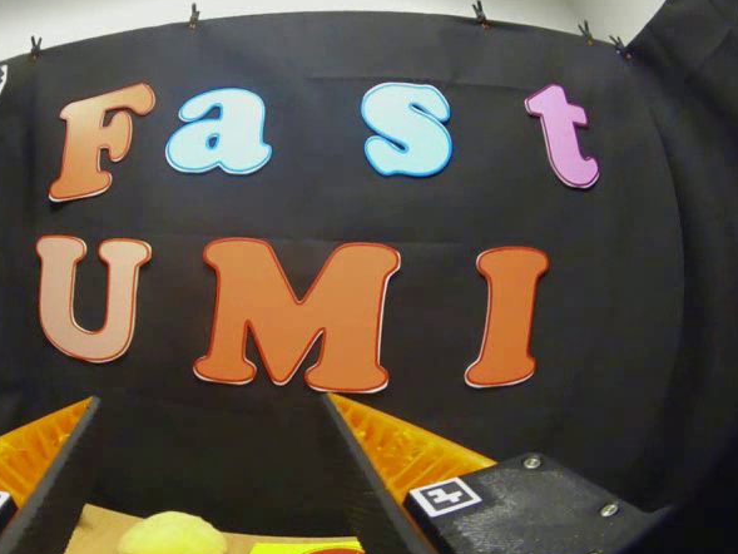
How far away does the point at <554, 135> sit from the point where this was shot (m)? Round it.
The depth is 0.79 m.
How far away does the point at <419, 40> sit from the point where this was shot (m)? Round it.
The depth is 0.79 m.
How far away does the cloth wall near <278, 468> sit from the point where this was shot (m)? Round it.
The depth is 0.71 m.
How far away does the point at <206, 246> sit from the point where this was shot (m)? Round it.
The depth is 0.73 m.
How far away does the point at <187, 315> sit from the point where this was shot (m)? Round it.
The depth is 0.72 m.
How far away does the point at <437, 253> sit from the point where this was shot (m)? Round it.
The depth is 0.75 m.
